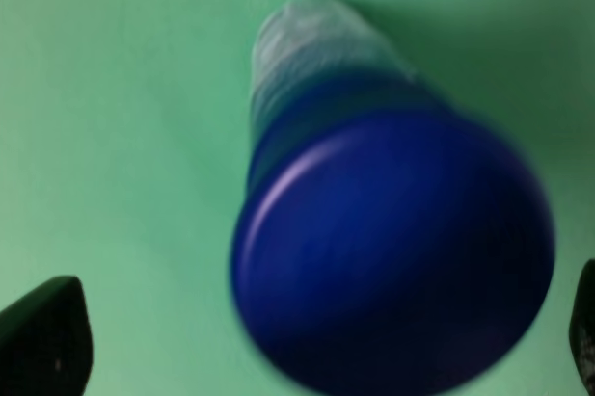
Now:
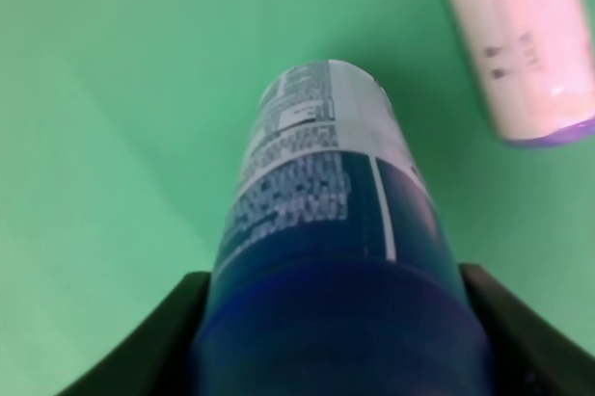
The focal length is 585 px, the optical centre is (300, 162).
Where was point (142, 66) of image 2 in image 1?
out of view
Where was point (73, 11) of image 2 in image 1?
out of view
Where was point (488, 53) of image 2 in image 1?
out of view
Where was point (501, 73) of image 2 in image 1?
out of view
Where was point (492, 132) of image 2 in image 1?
out of view
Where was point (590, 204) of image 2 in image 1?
out of view
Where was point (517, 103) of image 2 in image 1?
out of view
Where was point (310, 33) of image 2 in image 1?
out of view
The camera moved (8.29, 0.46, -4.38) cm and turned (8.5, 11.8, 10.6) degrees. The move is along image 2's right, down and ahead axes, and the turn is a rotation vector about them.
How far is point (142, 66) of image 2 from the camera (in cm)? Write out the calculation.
Match in image 1: out of view, so can't triangulate
Depth by eye ≈ 31.1 cm
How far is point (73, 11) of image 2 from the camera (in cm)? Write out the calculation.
Match in image 1: out of view, so can't triangulate
Depth by eye ≈ 29.7 cm
